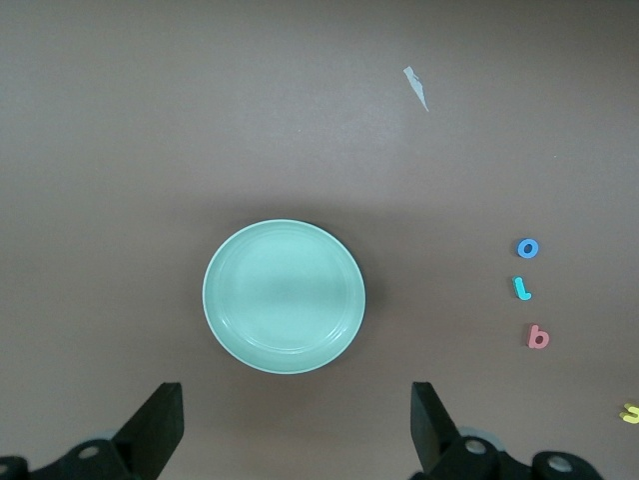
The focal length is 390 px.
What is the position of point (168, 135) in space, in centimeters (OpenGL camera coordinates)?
(-18.4, 13.0, -46.0)

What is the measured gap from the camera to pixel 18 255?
49.4 cm

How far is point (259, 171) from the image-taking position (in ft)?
1.53

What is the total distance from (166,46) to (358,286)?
35.7cm

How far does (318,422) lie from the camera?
0.53 meters

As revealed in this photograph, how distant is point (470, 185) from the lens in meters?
0.46

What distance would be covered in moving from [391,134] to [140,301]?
0.38 m

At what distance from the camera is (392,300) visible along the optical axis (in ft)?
1.62

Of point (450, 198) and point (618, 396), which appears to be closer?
point (450, 198)

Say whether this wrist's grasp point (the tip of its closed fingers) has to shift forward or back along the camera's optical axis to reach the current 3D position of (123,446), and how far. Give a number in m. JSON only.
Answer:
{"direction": "back", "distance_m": 0.052}

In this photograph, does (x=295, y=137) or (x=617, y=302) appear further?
(x=617, y=302)

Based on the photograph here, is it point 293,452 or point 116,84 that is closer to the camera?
point 116,84

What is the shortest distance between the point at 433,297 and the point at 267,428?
0.960ft

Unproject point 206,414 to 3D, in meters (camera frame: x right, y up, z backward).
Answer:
(-0.162, -0.236, -0.535)

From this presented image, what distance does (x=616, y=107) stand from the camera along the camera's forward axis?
441 millimetres

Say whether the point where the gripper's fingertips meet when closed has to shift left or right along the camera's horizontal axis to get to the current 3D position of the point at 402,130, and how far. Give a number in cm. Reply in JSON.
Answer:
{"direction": "right", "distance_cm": 10.4}

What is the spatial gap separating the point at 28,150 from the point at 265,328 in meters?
0.36

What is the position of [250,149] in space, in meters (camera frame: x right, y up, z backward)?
(-0.086, 0.113, -0.461)

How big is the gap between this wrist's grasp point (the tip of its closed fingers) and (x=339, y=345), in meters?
0.33

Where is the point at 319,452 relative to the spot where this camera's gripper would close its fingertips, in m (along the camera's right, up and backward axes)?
(0.005, -0.231, -0.378)

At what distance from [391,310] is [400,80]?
0.911ft

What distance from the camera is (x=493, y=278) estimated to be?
48.5 cm

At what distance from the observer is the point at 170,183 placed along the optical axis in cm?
47.1

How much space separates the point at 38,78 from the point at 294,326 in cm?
42.4

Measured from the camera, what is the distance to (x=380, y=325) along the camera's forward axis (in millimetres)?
501
